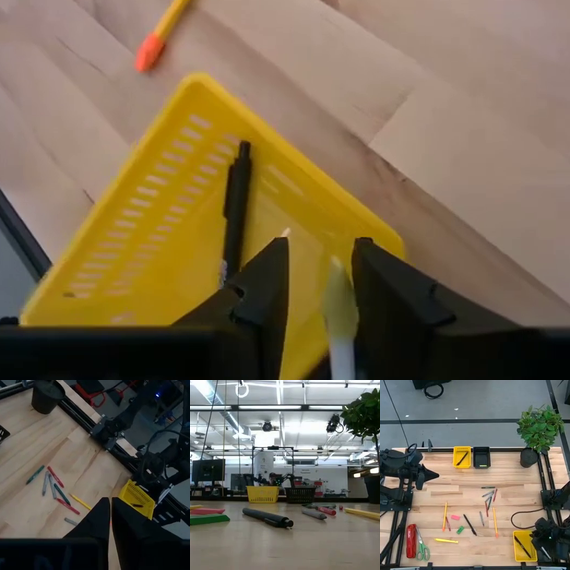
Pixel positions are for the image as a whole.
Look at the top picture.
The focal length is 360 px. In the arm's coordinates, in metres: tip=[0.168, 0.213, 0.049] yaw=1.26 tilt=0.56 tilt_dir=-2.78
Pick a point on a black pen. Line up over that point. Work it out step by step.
Black pen: at (235, 206)
Spot straight below the gripper: (362, 238)
Offset right in the image ~ -0.066 m
Offset up in the image ~ 0.017 m
Image right, in the arm's axes = (cos(yaw), sin(yaw)) = (cos(1.26), sin(1.26)) = (0.306, 0.952)
Image up, in the arm's axes = (-sin(yaw), cos(yaw)) = (-0.952, 0.306)
Move = offset right * image right + offset up * image up = -0.066 * (0.306, 0.952) + 0.017 * (-0.952, 0.306) = (-0.036, -0.058) m
Target = tip + move = (0.168, 0.213) + (-0.036, -0.058) = (0.132, 0.155) m
Distance to move = sqrt((-0.036)**2 + (-0.058)**2) = 0.068 m
Lined up before moving (within 0.02 m)? 0.068 >= 0.02, so no
